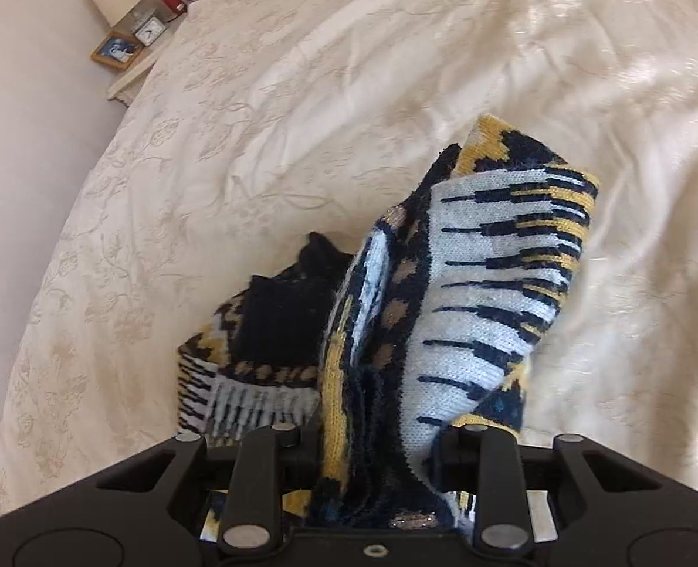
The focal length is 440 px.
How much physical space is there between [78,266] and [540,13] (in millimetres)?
671

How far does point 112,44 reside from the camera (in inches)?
56.20

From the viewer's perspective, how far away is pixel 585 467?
71 millimetres

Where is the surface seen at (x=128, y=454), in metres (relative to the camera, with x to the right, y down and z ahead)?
(-0.218, 0.162, 0.365)

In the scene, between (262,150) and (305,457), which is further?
(262,150)

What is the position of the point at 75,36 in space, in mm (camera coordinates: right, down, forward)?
(-1148, -1037, 1337)

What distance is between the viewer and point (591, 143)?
0.854 ft

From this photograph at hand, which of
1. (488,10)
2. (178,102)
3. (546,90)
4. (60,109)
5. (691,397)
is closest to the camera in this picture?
(691,397)

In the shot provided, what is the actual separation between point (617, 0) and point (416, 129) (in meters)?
0.258

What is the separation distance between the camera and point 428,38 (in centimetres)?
40.9

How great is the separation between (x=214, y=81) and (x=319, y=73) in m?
0.283

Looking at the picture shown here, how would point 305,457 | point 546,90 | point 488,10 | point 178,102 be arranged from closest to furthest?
point 305,457 → point 546,90 → point 488,10 → point 178,102

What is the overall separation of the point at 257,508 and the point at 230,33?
0.890 m

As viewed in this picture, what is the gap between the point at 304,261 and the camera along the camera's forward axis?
338 millimetres

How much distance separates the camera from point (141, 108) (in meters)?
0.789

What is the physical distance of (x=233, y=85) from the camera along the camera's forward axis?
2.002 ft

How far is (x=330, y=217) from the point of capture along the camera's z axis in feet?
1.158

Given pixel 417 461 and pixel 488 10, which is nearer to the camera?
pixel 417 461

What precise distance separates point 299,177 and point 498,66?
0.661 feet

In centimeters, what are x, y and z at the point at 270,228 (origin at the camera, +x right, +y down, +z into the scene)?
(-6.9, -4.8, 37.7)

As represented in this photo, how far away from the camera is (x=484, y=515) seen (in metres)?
0.059

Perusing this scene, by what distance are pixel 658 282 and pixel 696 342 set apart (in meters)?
0.044

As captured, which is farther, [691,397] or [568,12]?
[568,12]
